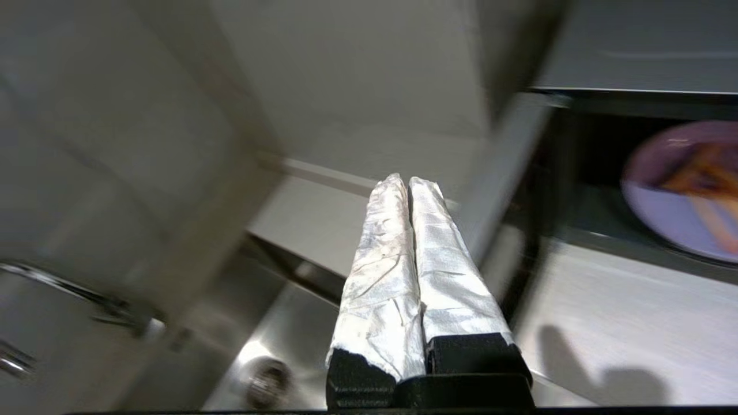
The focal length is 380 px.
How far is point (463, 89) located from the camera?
41.8 centimetres

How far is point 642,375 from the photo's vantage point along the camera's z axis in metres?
0.411

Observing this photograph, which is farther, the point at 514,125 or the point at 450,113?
the point at 450,113

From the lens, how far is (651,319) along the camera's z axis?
0.437m

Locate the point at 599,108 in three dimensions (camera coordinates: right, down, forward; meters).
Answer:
(0.178, -0.081, 0.291)

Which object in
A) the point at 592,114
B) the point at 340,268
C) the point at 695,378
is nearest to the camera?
the point at 592,114

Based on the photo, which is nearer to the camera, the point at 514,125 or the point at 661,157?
the point at 514,125

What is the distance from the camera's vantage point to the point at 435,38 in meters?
0.387

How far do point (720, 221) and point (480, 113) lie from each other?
0.903 feet

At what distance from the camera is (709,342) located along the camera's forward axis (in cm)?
40.4

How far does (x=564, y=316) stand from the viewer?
0.475 m

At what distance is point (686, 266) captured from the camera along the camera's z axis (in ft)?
1.456

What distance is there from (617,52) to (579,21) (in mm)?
59

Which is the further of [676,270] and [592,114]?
[676,270]

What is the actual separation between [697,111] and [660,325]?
0.935ft

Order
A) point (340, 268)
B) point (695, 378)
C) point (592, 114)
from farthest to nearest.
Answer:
point (340, 268), point (695, 378), point (592, 114)

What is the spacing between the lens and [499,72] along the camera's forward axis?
0.395m

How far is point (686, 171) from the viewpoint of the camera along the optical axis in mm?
432

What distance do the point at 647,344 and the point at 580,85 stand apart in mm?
320

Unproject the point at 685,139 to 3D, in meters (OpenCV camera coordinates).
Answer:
(0.370, -0.086, 0.439)

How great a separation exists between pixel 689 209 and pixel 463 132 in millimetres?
261

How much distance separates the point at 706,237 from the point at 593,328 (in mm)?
154

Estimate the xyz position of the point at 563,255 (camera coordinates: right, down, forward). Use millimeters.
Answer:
(265, 60, 517)
